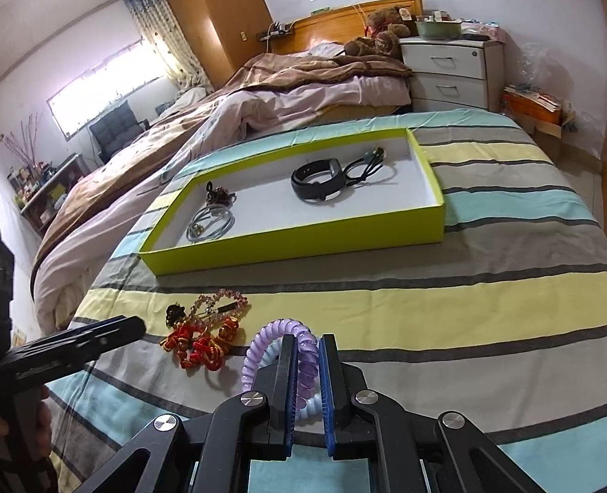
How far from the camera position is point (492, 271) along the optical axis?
0.159m

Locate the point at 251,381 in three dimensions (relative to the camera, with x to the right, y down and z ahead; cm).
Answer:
(-2.7, 6.7, 12.8)

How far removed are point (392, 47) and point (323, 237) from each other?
4.169 feet

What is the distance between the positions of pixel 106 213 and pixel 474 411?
2.770 ft

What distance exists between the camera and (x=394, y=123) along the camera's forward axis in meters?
0.361

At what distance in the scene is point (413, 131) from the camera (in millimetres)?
332

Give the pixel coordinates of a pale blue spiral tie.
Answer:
(310, 407)

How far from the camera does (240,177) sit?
34.6cm

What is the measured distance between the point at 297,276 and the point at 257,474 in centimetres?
14.1

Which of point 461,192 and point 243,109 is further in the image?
point 243,109

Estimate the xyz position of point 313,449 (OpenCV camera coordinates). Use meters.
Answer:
(0.005, 0.103, 0.117)

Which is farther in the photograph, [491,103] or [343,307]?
[491,103]

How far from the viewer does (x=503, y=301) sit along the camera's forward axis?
142mm

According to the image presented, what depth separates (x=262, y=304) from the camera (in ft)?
0.660

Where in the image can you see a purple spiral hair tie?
(262, 346)

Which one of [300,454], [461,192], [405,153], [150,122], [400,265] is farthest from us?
[150,122]

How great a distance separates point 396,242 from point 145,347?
22.3cm

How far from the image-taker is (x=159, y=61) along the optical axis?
85.54 inches

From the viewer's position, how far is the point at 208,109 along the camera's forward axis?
54.61 inches
